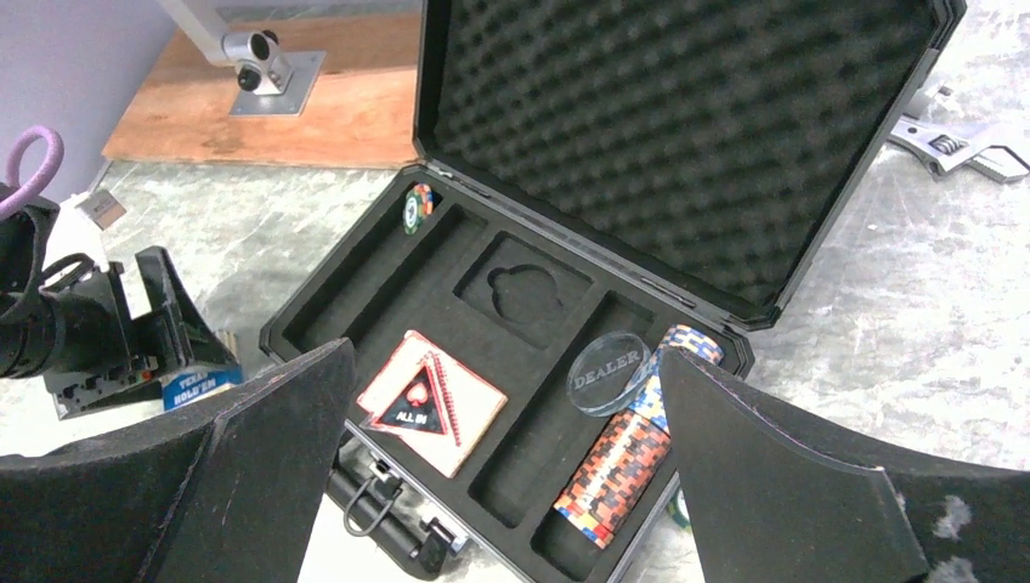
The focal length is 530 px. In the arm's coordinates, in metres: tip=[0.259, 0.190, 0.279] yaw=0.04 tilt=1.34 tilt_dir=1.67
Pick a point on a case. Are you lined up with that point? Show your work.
Case: at (649, 134)
Spot straight below the gripper: (594, 461)
Offset right in the image ≈ 0.056 m
Offset up in the image ≈ 0.208 m
Image right, in the arm's axes = (cos(yaw), sin(yaw)) = (cos(0.04), sin(0.04)) = (0.999, 0.040)
Image up, in the arm's axes = (-sin(yaw), cos(yaw)) = (-0.040, 0.999)
Move = offset right × image right + offset up × image up = 0.056 × (0.999, 0.040) + 0.208 × (-0.040, 0.999) = (0.048, 0.210) m
New position = tip + move = (0.259, 0.190) + (0.048, 0.210) = (0.307, 0.400) m
Length of the move = √(0.048² + 0.210²) = 0.215 m
Lined up (within 0.02 m)? 0.215 ≥ 0.02, so no
